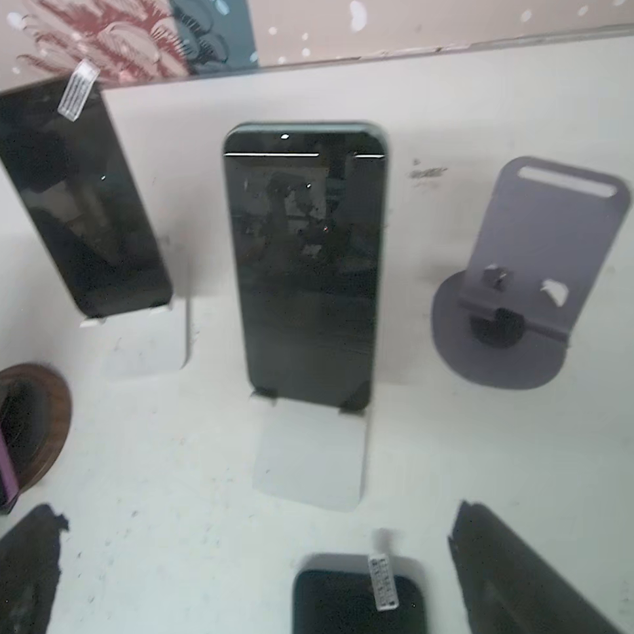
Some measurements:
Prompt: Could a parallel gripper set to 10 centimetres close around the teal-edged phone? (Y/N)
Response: Y

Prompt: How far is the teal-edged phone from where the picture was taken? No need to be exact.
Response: about 21 centimetres

